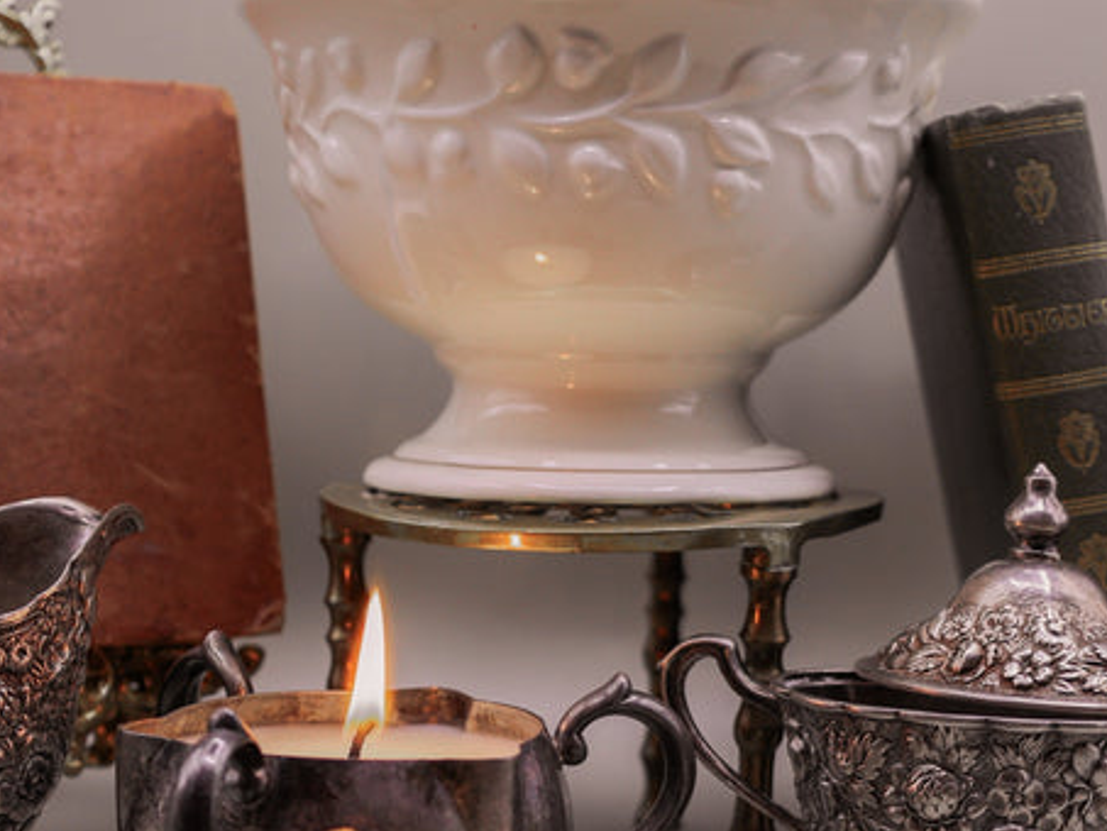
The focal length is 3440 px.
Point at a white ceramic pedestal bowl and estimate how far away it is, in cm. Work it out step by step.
Location: (599, 191)
Endpoints: (292, 169), (900, 206)
Apparent size = √((900 − 292)² + (206 − 169)²) = 609 px
Real size ≈ 14.9 cm
Distance from the camera = focal length × real size ÷ apparent size = 3440 × 14.9 ÷ 609 = 84.2 cm
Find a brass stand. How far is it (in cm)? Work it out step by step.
Location: (619, 534)
Endpoints: (331, 485), (780, 661)
Apparent size = √((780 − 331)² + (661 − 485)²) = 482 px
Real size ≈ 11.7 cm
Distance from the camera = focal length × real size ÷ apparent size = 3440 × 11.7 ÷ 482 = 83.5 cm
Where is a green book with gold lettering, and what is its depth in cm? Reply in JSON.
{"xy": [1044, 397], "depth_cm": 85.3}
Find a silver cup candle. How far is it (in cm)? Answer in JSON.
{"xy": [372, 788], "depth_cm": 70.8}
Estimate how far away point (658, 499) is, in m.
0.841
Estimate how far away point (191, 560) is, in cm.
95.2
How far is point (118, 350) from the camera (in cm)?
95.1
